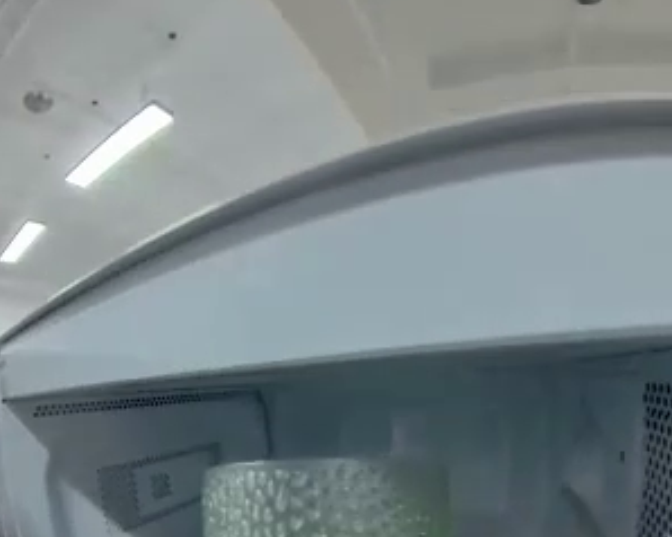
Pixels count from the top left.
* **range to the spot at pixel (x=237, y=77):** 3.34 meters
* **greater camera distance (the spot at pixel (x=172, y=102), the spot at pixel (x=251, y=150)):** The spot at pixel (x=251, y=150)
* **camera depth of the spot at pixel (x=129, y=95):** 3.15 meters
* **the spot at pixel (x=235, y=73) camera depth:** 3.29 meters
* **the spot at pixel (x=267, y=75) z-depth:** 3.39 meters
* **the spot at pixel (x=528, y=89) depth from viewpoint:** 3.62 meters
